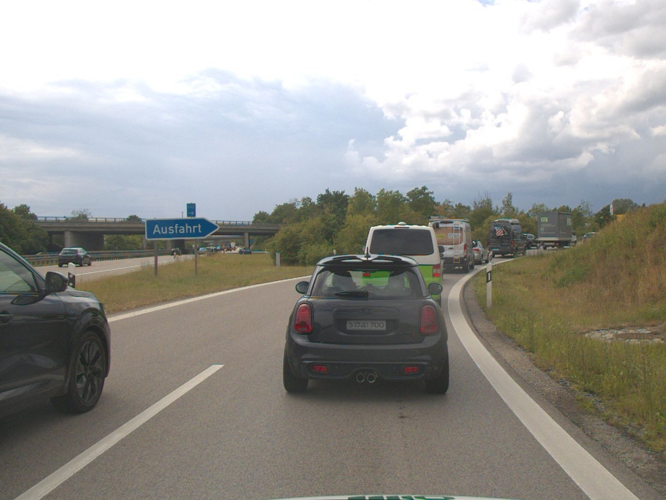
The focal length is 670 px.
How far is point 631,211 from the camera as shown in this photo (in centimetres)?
2908

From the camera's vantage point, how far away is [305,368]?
261 inches

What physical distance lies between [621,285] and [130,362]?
14.0 metres

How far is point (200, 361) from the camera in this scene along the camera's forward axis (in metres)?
9.08

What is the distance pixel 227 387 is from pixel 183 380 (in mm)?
702

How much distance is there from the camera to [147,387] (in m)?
7.49

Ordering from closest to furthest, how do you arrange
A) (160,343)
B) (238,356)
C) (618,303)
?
(238,356)
(160,343)
(618,303)

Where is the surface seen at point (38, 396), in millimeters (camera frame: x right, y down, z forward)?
(-2377, 1121, 5558)

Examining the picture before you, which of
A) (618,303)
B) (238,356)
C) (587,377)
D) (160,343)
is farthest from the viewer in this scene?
(618,303)

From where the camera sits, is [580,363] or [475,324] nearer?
[580,363]

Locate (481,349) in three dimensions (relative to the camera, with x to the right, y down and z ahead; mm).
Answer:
(2211, 1416, 9941)

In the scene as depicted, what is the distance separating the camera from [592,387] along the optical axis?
736 centimetres

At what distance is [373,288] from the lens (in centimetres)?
878

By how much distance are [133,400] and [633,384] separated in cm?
529

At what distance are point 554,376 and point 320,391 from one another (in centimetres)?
327

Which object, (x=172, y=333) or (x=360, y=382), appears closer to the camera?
(x=360, y=382)

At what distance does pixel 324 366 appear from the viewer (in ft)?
22.0

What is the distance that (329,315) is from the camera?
672cm

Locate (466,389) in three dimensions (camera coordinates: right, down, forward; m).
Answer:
(1.42, 1.41, 7.07)

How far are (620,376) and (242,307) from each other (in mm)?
10530

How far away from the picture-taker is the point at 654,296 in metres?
14.8

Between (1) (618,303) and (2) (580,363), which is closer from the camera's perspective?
(2) (580,363)

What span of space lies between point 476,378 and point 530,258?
138ft
